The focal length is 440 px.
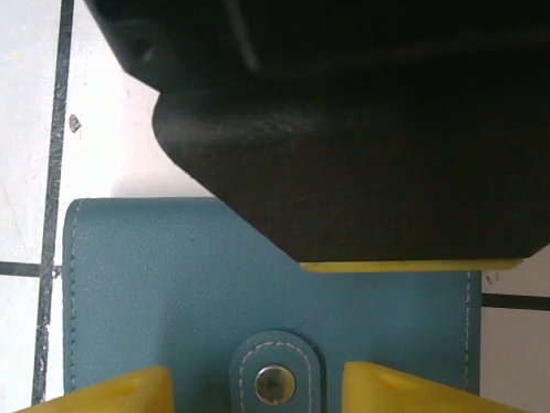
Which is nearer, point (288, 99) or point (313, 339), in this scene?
point (288, 99)

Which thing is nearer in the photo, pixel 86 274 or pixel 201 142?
pixel 201 142

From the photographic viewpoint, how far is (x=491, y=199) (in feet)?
0.18

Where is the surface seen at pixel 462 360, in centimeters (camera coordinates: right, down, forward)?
(4.5, 3.7, 10.7)

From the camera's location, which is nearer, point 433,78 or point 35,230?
point 433,78

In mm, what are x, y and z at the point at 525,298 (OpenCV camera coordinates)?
(72, 26, 128)

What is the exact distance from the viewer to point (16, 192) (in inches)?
5.03

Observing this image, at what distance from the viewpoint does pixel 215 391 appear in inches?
4.11

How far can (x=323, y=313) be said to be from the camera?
0.346 ft

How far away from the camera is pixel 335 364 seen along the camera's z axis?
10.5 centimetres

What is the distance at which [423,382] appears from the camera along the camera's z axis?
0.255 ft

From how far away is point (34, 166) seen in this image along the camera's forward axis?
0.421ft

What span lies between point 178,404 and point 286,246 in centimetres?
5.9

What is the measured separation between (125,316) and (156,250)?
18 mm

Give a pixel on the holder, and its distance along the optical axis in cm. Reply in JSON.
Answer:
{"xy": [158, 286], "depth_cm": 10.5}

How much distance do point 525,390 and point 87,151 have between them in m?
0.14

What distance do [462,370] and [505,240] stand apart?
0.06 metres

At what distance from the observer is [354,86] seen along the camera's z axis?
48 mm
